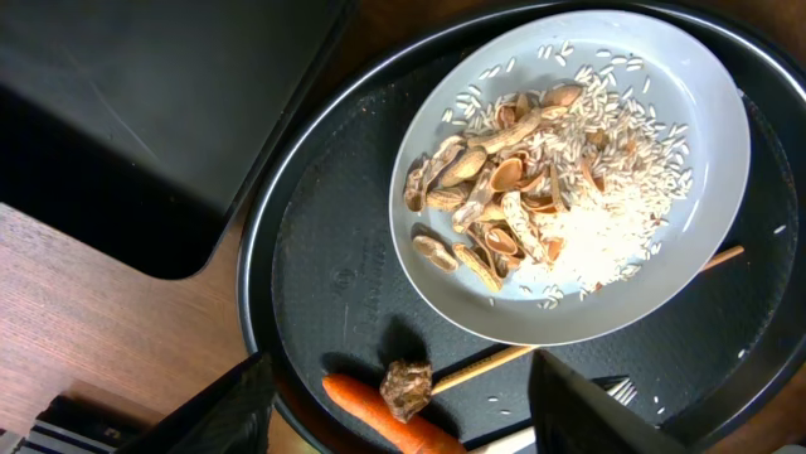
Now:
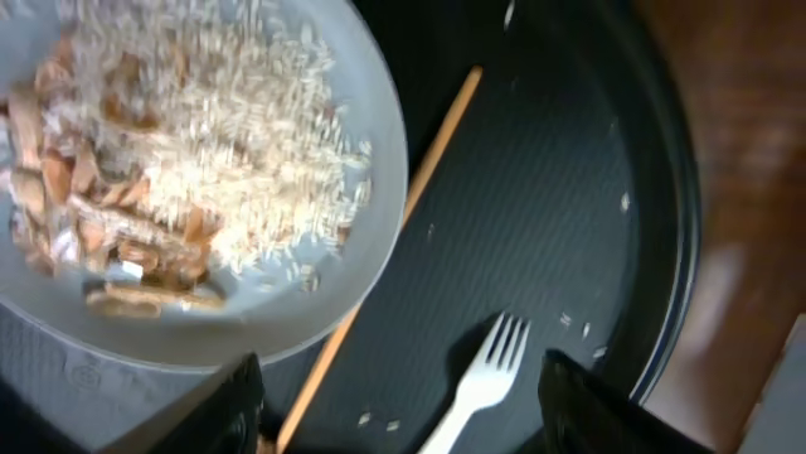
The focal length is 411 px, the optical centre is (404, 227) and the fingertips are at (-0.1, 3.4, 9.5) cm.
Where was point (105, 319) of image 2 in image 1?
[414, 253]
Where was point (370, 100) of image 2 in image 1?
[679, 226]
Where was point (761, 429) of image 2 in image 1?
out of view
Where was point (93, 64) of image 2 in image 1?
[581, 122]
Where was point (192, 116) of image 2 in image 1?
[615, 189]
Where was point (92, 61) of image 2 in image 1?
[581, 119]
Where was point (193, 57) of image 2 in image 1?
[632, 153]
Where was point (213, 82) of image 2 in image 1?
[634, 176]
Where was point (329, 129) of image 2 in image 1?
[648, 229]
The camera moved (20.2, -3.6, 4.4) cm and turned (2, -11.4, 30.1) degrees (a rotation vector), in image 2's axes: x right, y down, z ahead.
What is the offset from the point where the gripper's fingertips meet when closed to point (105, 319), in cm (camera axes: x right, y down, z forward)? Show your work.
Match in image 1: (414, 253)
Lens distortion: small
Without the rotation = (414, 253) rotated by (-2, 11.4, -30.1) degrees = (510, 237)
Parallax in x = 510 - 105 = 405 px
Pixels from centre = 510 - 404 = 106 px
Depth = (focal length · move right - pixels from centre · move ahead) / parallax = (411 · 20.2 - 106 · 4.4) / 405 = (8302.2 - 466.4) / 405 = 7835.8 / 405 = 19.3 cm
Right of the camera ≈ -14.3 cm
Down from the camera ≈ 4.4 cm
Offset = (right, down, depth) - fingertips = (-14.3, 4.4, 19.3) - (-0.1, 3.4, 9.5) = (-14.2, 1.0, 9.8) cm
Is that point where the fingertips would close? no
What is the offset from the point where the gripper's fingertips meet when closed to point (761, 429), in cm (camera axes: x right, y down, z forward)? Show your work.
Match in image 1: out of view, so can't triangulate
Depth ≈ 23.7 cm
Right of the camera ≈ 20.9 cm
Down from the camera ≈ 11.8 cm
Offset = (right, down, depth) - fingertips = (20.9, 11.8, 23.7) - (-0.1, 3.4, 9.5) = (21.0, 8.4, 14.2) cm
Is that point where the fingertips would close? no
